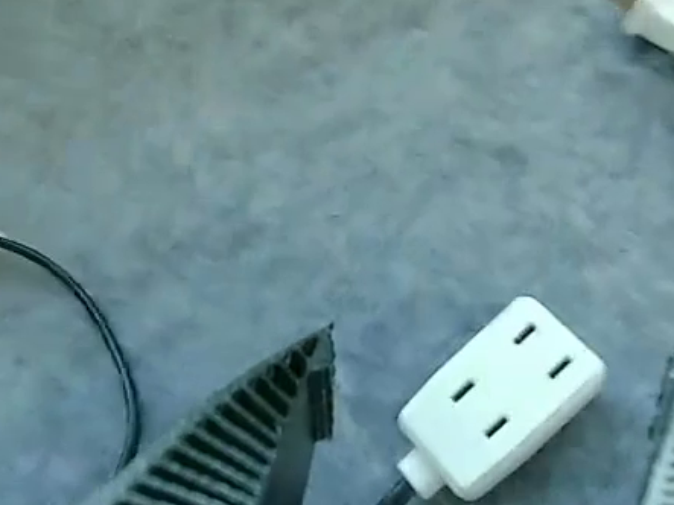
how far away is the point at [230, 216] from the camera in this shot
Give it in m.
It's roughly 0.222 m from the lens.

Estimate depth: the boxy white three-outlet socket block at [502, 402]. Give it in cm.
It's roughly 16.2 cm from the lens.

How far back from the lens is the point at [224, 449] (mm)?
99 mm, roughly.

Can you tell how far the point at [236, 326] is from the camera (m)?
Looks like 0.208 m.

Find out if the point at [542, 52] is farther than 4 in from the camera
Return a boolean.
true

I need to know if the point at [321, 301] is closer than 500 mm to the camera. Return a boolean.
true

